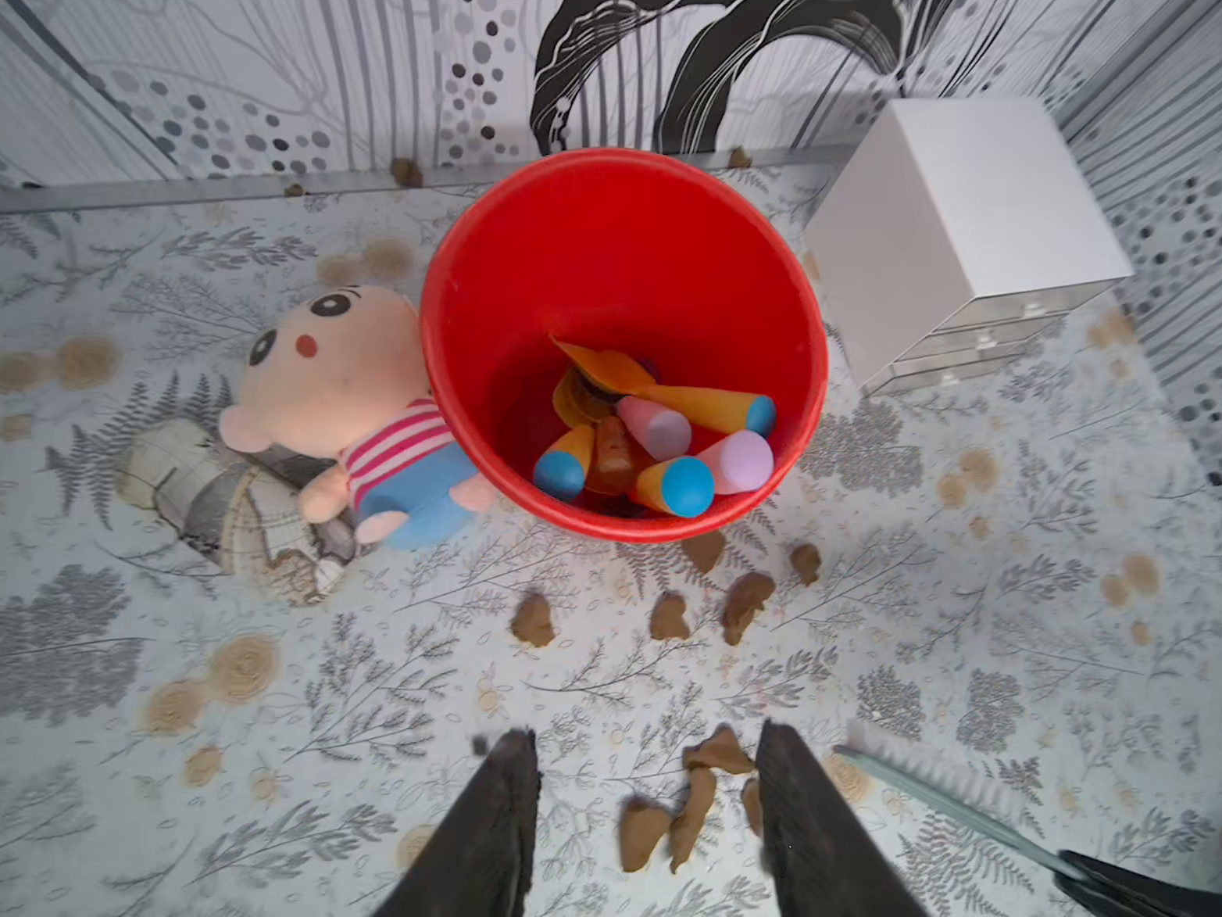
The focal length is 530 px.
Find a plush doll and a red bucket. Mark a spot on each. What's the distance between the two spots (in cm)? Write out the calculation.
Plush doll: at (337, 400), depth ≈ 31.3 cm
Red bucket: at (608, 250), depth ≈ 34.1 cm
Offset in the image plane ≈ 18.5 cm
Depth offset = 34.1 − 31.3 = 2.8 cm
Distance = √(offset in the image plane² + depth offset²) = √(18.5² + 2.8²) = 18.7 cm
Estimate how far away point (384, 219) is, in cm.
45.1
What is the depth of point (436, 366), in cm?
23.8
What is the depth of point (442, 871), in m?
0.064
